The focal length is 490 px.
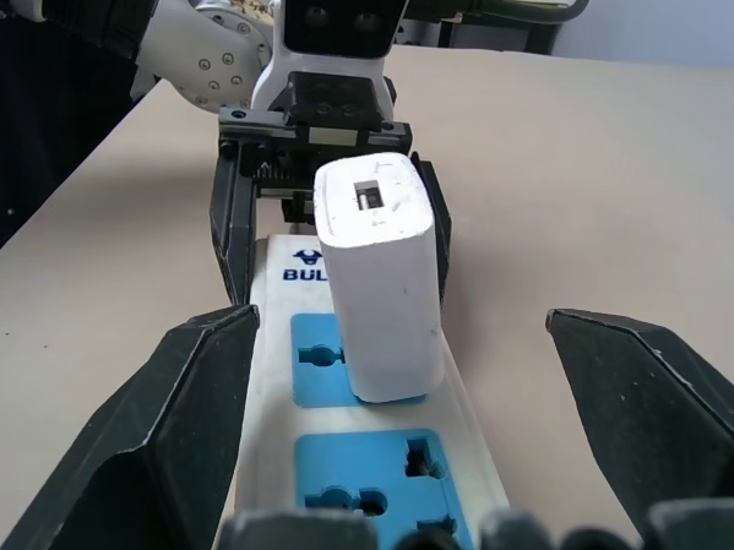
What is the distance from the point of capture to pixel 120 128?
1.131ft

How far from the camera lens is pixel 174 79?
24.9cm

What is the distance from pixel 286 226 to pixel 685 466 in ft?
0.702

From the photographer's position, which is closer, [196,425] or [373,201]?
[196,425]

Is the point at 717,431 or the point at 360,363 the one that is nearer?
the point at 717,431

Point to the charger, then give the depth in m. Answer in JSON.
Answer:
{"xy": [378, 275], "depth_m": 0.100}

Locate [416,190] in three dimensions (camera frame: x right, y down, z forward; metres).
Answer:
(0.011, -0.019, 0.108)

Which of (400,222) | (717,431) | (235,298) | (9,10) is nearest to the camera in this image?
(717,431)

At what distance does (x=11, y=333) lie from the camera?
0.179 metres

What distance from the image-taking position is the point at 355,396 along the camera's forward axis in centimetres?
12.1

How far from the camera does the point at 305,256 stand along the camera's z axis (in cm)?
16.3

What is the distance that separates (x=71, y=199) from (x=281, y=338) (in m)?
0.195

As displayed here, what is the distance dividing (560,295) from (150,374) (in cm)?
20.9

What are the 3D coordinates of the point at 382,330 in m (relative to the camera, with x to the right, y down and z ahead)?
(0.004, 0.012, 0.107)

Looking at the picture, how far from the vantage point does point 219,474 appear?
0.076m

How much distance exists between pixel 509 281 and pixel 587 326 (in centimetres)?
15.4

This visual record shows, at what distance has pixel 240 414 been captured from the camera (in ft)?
0.299

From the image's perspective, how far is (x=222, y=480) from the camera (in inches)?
3.06
